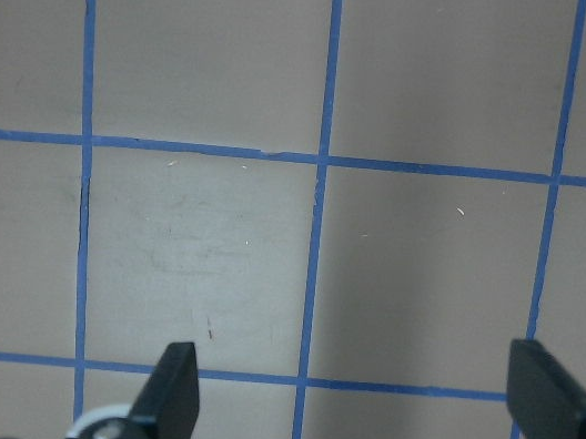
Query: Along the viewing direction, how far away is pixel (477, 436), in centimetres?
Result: Maybe 56.1cm.
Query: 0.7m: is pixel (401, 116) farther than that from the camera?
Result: No
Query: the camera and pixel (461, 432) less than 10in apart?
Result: No
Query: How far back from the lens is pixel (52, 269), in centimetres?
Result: The camera is 55.6cm from pixel (52, 269).
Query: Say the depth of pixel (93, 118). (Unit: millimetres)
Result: 535mm from the camera.
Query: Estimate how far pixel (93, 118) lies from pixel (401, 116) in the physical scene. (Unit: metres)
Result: 0.311m
